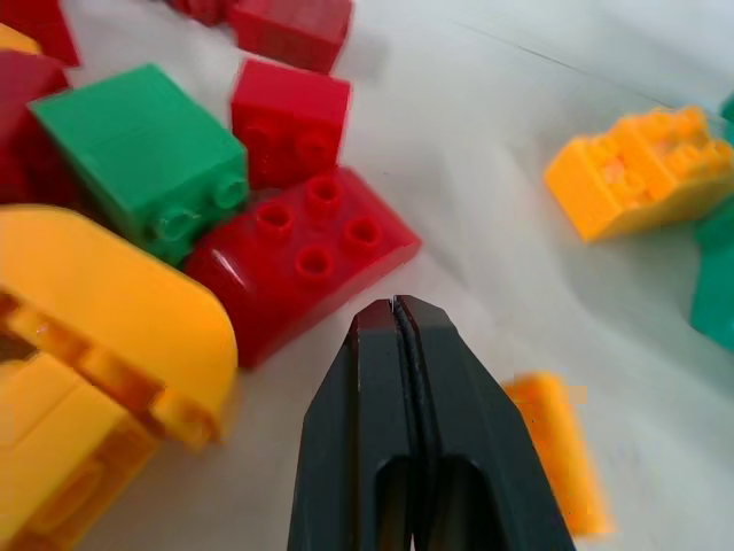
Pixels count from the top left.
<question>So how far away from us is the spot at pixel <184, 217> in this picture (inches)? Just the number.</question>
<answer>4.1</answer>
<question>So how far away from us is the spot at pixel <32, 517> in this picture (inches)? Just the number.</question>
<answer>2.6</answer>
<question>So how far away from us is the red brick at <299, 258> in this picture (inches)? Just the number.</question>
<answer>4.2</answer>
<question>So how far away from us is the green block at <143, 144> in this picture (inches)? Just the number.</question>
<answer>4.0</answer>
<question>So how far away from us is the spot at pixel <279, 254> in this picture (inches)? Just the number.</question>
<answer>4.3</answer>
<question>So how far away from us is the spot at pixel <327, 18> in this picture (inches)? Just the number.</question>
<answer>6.3</answer>
